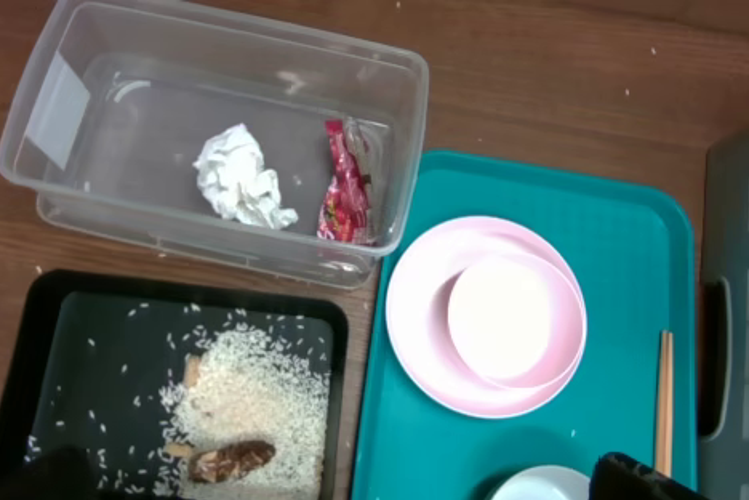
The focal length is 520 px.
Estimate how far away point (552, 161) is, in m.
0.541
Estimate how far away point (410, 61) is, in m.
0.436
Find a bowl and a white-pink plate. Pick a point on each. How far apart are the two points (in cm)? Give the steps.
Bowl: pixel (514, 314), depth ≈ 48.0 cm
White-pink plate: pixel (468, 239), depth ≈ 48.9 cm
Difference across the image ≈ 8.1 cm
Depth difference = 48.9 − 48.0 = 0.9 cm
Straight-line distance = √(difference across the image² + depth difference²) = √(8.1² + 0.9²) = 8.1 cm
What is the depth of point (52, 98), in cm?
43.0
